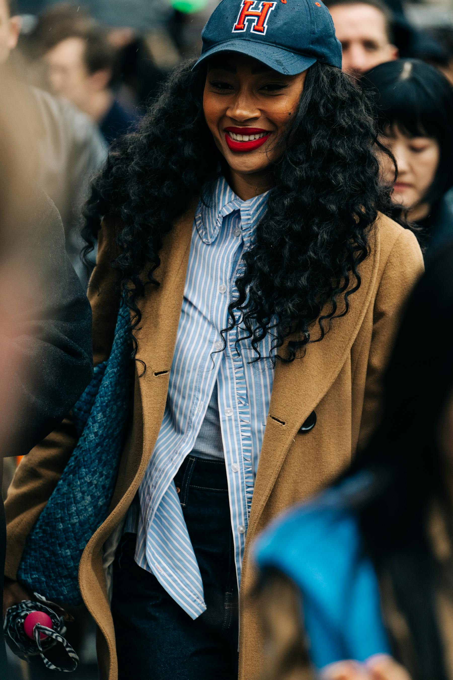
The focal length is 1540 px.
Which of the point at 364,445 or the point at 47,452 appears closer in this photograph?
the point at 364,445

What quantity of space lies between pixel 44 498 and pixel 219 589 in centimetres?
76

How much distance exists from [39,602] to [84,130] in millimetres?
4328

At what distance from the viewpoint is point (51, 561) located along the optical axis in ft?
14.3

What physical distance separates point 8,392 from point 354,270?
0.96 metres

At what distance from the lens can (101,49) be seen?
31.1ft

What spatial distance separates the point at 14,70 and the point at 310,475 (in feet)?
14.7

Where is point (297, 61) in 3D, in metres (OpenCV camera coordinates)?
(0.18, -0.70, 3.87)

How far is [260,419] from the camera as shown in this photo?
159 inches

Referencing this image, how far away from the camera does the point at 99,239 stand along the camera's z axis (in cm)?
470

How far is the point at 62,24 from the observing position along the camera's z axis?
30.0 feet

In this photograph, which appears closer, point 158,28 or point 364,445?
point 364,445

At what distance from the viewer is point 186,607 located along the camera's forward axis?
13.3 ft

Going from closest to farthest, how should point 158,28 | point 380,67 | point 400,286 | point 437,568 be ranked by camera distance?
point 437,568
point 400,286
point 380,67
point 158,28

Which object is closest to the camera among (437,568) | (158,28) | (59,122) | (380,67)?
(437,568)

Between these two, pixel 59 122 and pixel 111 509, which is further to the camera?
pixel 59 122

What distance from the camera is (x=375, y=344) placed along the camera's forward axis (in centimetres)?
402

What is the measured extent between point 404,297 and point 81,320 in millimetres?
816

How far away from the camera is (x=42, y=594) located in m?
4.40

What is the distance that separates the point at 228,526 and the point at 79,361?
64 cm

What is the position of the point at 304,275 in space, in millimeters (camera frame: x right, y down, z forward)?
(196, -162, 3879)

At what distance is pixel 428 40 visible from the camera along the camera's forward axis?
7719 millimetres

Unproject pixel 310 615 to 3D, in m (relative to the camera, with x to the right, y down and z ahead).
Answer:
(0.11, 0.36, 2.02)
